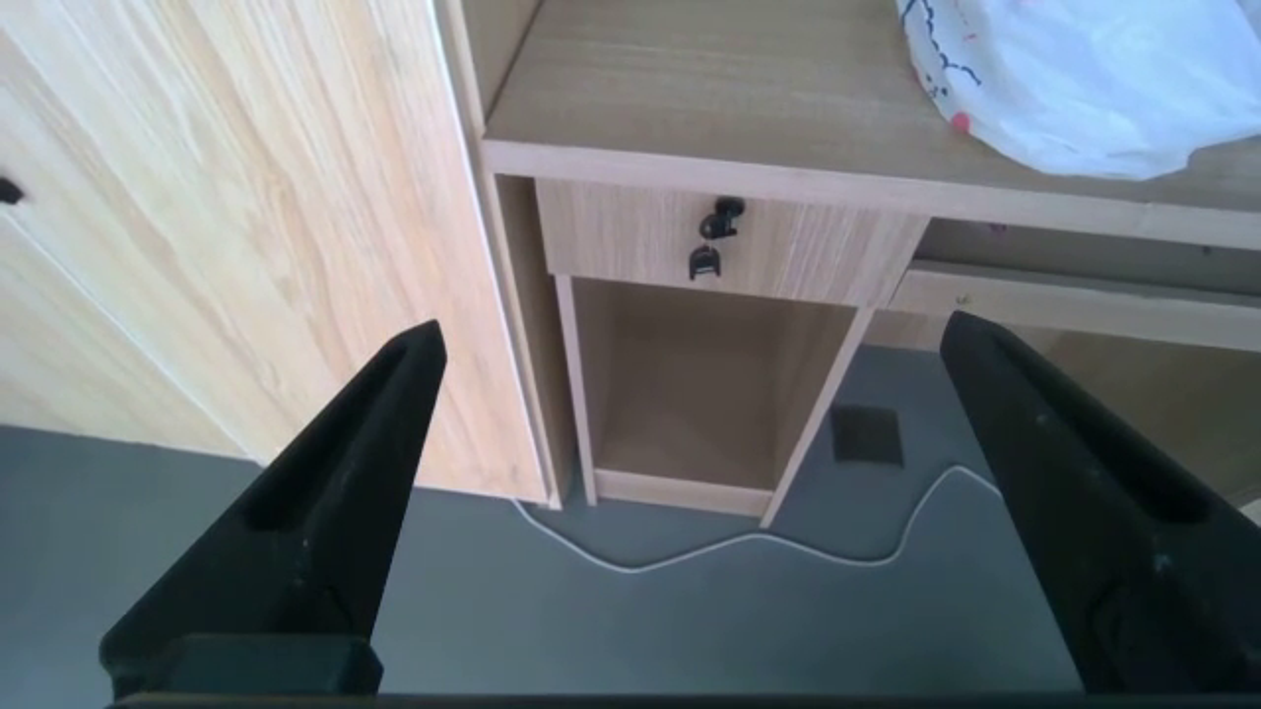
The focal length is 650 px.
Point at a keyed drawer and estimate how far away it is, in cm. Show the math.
Location: (808, 253)
Edge pixels: (544, 228), (907, 261)
Size in the image = √((907 - 544)² + (261 - 228)²) = 364 px
Real size ≈ 27.3 cm
Depth = focal length × real size / size in the image = 650 × 27.3 / 364 = 48.8 cm
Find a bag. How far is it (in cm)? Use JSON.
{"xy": [1096, 85], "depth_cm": 35.4}
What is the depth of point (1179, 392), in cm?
84.6
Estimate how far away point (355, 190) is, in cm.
46.6
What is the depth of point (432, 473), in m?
0.863
